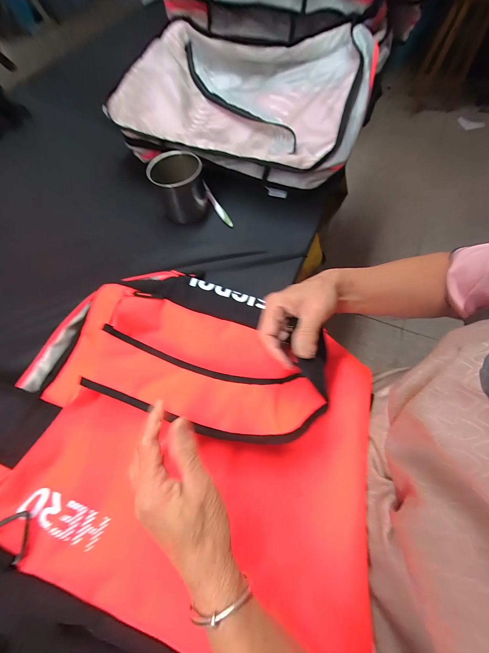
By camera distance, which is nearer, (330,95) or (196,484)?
(196,484)

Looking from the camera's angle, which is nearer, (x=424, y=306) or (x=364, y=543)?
(x=364, y=543)

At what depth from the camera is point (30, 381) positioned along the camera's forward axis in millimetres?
372

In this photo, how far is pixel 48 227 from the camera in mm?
505

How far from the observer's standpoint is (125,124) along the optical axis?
50.6 centimetres

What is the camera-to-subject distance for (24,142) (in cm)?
67.0

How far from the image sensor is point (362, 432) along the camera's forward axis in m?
0.324

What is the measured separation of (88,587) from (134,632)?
61 millimetres

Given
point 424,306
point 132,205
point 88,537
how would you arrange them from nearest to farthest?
point 88,537 → point 424,306 → point 132,205

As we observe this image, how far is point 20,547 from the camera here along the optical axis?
0.257 m

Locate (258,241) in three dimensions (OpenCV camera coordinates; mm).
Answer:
(29, -174, 503)

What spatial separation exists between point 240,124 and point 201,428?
59.8 cm

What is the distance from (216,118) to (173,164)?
0.158 m

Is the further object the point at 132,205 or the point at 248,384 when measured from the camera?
the point at 132,205

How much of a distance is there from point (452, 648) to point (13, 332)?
65.3cm

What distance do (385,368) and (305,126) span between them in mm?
999

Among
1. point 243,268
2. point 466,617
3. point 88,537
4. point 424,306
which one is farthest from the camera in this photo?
point 243,268

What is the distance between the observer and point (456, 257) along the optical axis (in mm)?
318

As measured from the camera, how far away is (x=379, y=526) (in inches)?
10.38

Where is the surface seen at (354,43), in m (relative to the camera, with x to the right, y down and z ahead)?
(0.222, -0.568, 0.498)

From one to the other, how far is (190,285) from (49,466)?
0.308m

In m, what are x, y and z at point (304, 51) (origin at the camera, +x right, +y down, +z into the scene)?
(0.131, -0.596, 0.537)

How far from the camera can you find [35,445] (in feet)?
1.026
